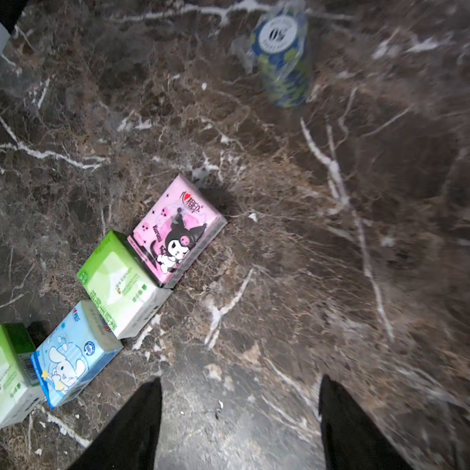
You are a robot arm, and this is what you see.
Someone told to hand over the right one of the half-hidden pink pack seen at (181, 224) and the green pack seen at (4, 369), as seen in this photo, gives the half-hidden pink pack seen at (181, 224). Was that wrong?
No
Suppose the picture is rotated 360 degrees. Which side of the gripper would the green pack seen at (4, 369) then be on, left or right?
Left
